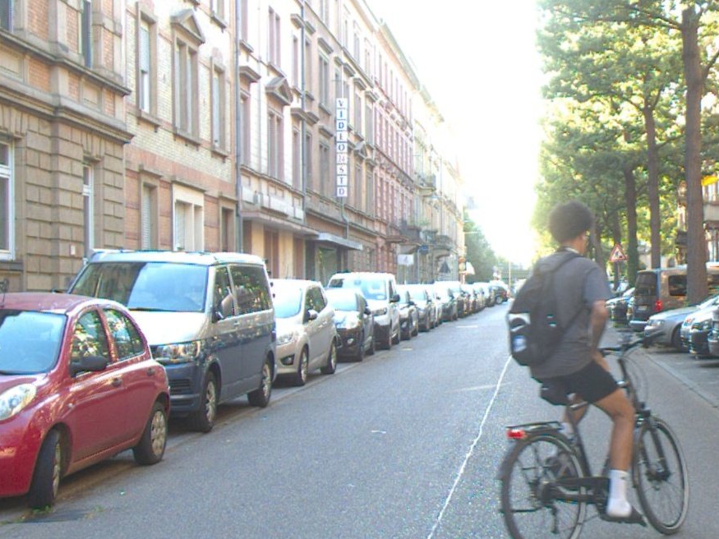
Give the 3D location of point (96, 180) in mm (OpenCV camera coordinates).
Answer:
(-5362, -1740, 28314)

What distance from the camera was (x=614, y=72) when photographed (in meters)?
39.4

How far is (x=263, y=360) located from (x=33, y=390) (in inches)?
291

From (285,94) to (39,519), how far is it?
37910mm

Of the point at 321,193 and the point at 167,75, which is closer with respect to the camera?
the point at 167,75

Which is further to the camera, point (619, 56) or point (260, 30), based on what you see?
point (260, 30)

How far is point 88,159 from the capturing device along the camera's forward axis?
91.8 ft

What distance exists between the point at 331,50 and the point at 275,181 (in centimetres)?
1361

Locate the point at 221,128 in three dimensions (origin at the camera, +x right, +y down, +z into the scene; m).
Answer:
(-3.95, -3.87, 39.24)

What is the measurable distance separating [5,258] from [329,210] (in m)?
33.7

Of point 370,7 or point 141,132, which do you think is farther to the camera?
point 370,7

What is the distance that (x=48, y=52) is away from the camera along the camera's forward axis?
83.1 ft

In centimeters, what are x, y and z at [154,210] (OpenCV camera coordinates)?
(-482, -133, 3246)

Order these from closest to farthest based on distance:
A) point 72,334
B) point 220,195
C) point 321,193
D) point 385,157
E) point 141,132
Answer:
1. point 72,334
2. point 141,132
3. point 220,195
4. point 321,193
5. point 385,157

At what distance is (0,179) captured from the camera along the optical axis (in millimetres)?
23568

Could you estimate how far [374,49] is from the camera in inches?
2932

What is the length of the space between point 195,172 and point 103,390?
987 inches

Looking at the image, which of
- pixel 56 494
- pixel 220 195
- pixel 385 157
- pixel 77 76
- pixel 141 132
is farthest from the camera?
pixel 385 157

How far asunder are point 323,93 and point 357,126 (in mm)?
10021

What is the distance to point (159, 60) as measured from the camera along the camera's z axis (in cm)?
3280

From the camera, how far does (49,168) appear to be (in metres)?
25.7

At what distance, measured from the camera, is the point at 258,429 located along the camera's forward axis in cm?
1494

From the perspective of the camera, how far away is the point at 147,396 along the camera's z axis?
1212 centimetres
